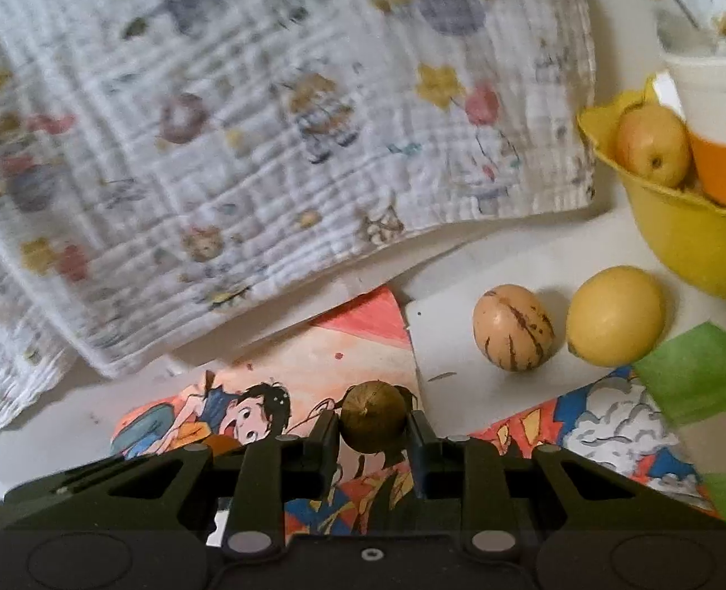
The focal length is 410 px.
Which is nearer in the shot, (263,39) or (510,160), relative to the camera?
(263,39)

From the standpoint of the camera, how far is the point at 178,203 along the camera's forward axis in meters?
0.267

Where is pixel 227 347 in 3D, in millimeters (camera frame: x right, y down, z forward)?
(-118, 45, 346)

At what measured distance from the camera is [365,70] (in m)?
0.227

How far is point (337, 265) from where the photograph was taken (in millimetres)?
306

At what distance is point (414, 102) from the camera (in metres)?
0.237

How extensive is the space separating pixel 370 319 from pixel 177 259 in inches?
6.41

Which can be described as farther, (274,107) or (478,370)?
(478,370)

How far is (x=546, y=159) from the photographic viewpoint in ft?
0.842

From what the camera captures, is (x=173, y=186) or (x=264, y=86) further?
(x=173, y=186)

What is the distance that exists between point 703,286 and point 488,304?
14.0 cm

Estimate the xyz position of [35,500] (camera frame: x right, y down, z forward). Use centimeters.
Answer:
(-17.0, 10.1, 14.4)

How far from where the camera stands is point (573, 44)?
0.209 metres

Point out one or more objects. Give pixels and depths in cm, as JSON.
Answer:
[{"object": "striped fruit", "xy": [512, 335], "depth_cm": 22.5}, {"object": "yellow fruit", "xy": [616, 315], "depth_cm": 18.9}, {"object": "small olive-brown fruit", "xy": [373, 418], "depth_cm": 13.2}, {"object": "yellow bowl", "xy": [719, 255], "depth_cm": 15.7}]

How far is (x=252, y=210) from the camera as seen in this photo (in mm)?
277

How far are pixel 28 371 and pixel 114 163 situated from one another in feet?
0.926

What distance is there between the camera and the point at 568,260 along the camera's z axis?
29.0 centimetres

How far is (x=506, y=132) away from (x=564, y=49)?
0.072 metres
